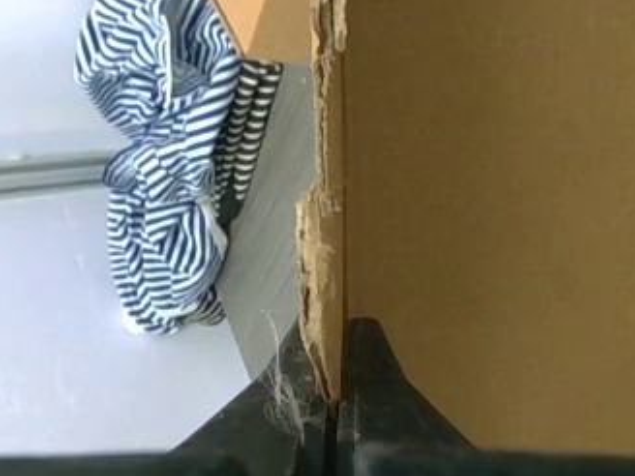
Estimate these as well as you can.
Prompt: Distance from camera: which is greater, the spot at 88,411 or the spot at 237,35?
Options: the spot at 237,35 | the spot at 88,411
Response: the spot at 88,411

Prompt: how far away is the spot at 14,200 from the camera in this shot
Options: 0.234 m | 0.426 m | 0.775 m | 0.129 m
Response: 0.775 m

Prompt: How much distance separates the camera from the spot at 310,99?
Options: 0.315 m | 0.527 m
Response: 0.527 m

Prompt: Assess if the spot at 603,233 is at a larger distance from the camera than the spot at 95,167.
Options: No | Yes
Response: No

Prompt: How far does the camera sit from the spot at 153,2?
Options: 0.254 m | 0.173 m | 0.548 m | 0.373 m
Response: 0.548 m

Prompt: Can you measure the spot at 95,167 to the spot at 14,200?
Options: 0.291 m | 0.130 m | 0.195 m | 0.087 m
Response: 0.087 m

